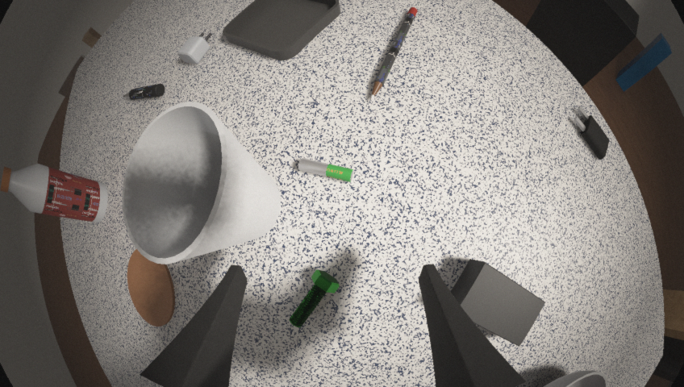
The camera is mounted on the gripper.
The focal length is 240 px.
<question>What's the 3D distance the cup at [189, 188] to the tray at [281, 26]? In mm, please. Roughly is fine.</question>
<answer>218</answer>
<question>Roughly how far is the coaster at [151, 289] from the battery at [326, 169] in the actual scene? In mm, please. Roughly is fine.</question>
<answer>243</answer>
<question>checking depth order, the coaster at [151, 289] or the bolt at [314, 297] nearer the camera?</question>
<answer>bolt</answer>
